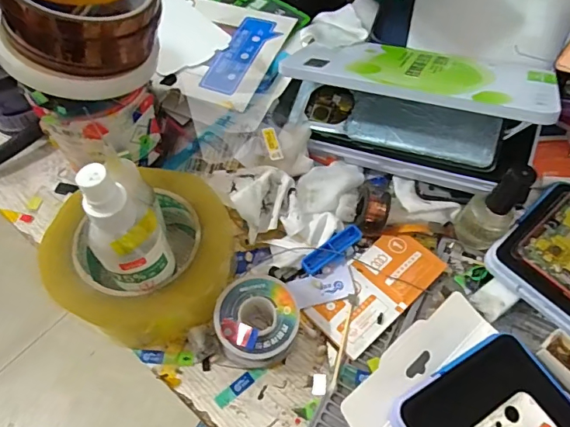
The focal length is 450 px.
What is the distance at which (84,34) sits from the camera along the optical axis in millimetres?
268

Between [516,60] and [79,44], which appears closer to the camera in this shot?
[79,44]

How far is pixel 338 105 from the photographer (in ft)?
1.226

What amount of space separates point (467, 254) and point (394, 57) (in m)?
0.164

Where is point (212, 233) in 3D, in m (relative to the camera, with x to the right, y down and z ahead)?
(-0.049, 0.013, 0.302)

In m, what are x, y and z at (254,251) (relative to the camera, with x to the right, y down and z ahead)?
(-0.024, 0.030, 0.344)

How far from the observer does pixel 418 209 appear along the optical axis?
1.124ft

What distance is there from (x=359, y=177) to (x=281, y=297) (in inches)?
5.02

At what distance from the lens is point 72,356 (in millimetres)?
1014

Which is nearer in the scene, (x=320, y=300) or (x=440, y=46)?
(x=320, y=300)

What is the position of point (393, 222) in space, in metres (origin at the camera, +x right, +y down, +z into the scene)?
(0.084, 0.007, 0.348)

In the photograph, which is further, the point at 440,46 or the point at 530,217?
the point at 440,46

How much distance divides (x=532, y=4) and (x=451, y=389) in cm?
33.0

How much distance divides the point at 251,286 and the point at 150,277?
0.065 metres

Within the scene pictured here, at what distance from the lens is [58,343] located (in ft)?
3.387

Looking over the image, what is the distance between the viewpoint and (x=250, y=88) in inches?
14.66

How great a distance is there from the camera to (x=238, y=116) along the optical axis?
1.180ft

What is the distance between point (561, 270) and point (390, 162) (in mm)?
141

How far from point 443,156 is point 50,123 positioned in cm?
27.9

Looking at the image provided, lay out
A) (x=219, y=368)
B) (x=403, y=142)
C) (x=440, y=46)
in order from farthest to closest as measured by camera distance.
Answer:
(x=440, y=46) > (x=403, y=142) > (x=219, y=368)

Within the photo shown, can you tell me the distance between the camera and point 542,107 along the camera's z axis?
0.912 feet

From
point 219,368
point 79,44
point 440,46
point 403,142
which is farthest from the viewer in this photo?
point 440,46

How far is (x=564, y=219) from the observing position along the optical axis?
12.44 inches
